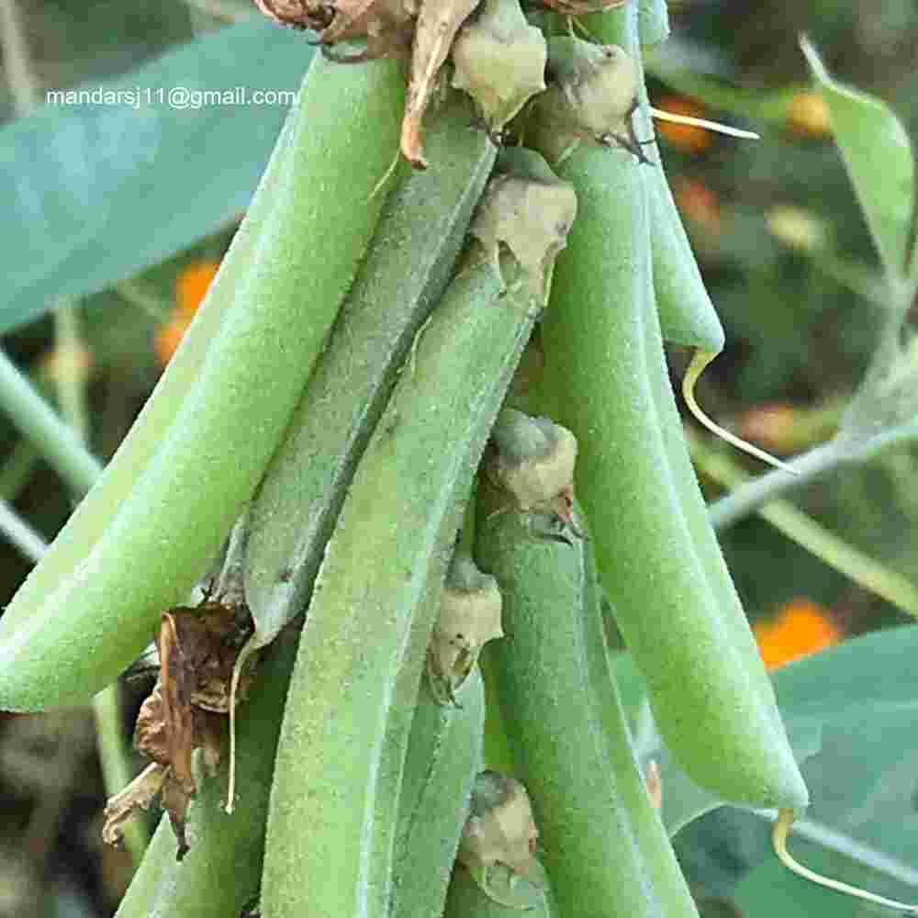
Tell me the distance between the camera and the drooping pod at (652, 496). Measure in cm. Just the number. 15.2
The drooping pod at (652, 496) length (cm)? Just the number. 3.8
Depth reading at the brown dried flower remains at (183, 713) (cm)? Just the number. 15.1
